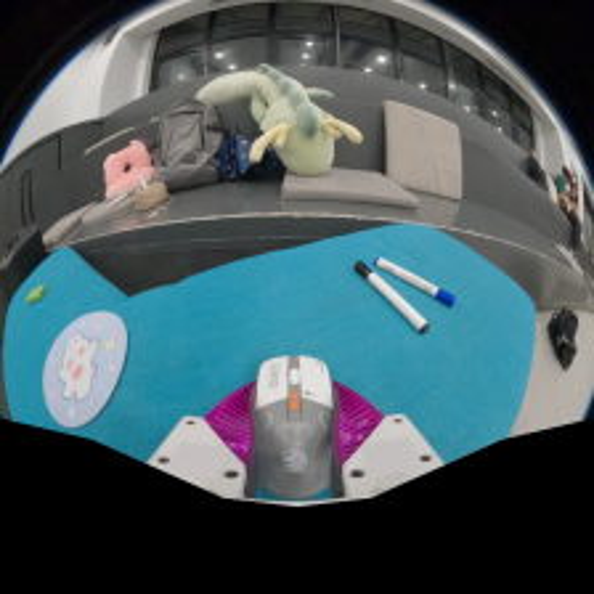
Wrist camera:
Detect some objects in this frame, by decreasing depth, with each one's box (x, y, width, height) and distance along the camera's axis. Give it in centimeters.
1. beige cushion: [385, 101, 76, 98], 83.1 cm
2. dark blue bag: [215, 133, 71, 47], 81.8 cm
3. pink neck pillow: [103, 141, 51, 58], 78.6 cm
4. gray backpack: [151, 98, 72, 93], 74.7 cm
5. beige cushion: [281, 167, 138, 42], 70.9 cm
6. green dragon plush toy: [196, 64, 167, 111], 64.0 cm
7. blue marker: [374, 257, 82, 51], 35.6 cm

